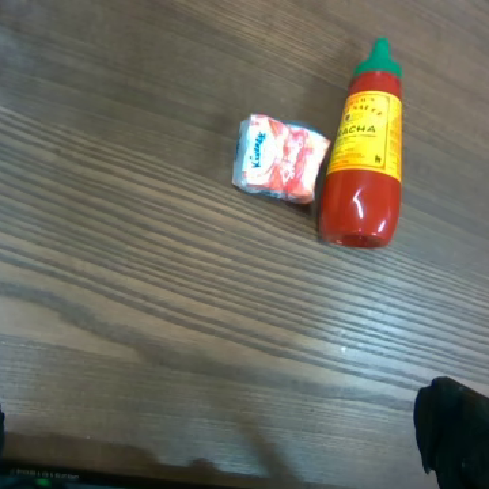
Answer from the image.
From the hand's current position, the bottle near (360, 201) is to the right.
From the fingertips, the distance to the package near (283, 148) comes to 10.6 inches.
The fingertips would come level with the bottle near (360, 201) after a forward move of 9.6 inches.
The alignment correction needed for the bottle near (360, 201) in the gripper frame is 4.4 inches to the right and 1.8 inches down.
